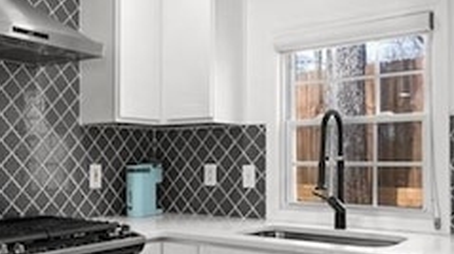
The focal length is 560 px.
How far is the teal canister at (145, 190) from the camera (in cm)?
331.8
